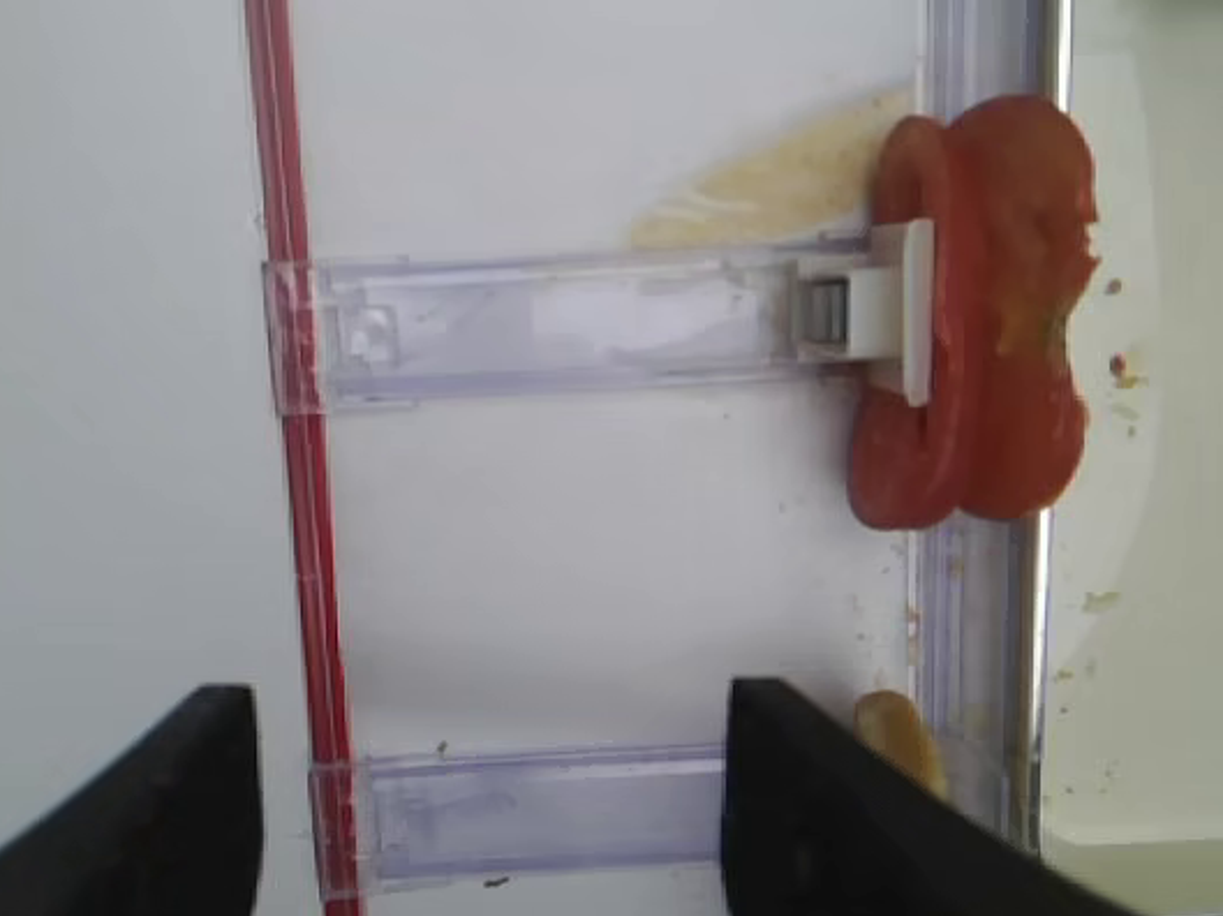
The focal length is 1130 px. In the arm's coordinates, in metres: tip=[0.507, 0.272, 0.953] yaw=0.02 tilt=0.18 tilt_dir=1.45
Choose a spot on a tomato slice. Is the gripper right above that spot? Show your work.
Tomato slice: pixel (912, 452)
Going straight down, the gripper lands at: (465, 473)
Offset right in the image: about 0.100 m
Offset up in the image: about 0.011 m
Image right, in the arm's axes = (cos(yaw), sin(yaw)) = (cos(0.02), sin(0.02)) = (1.000, 0.020)
Image up, in the arm's axes = (-sin(yaw), cos(yaw)) = (-0.020, 1.000)
Move = offset right * image right + offset up * image up = 0.100 * (1.000, 0.020) + 0.011 * (-0.020, 1.000) = (0.100, 0.013) m
Goal = tip + move = (0.507, 0.272) + (0.100, 0.013) = (0.607, 0.285) m
Length of the move = sqrt(0.100^2 + 0.013^2) = 0.101 m
Lined up (within 0.02 m)? 0.101 >= 0.02, so no
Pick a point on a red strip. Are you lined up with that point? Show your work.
Red strip: pixel (269, 45)
Going straight down, the gripper lands at: (465, 473)
Offset right in the image: about -0.047 m
Offset up in the image: about 0.107 m
Image right, in the arm's axes = (cos(yaw), sin(yaw)) = (cos(0.02), sin(0.02)) = (1.000, 0.020)
Image up, in the arm's axes = (-sin(yaw), cos(yaw)) = (-0.020, 1.000)
Move = offset right * image right + offset up * image up = -0.047 * (1.000, 0.020) + 0.107 * (-0.020, 1.000) = (-0.049, 0.106) m
Goal = tip + move = (0.507, 0.272) + (-0.049, 0.106) = (0.458, 0.378) m
Length of the move = sqrt((-0.049)^2 + 0.106^2) = 0.117 m
Lined up (within 0.02 m)? 0.117 >= 0.02, so no
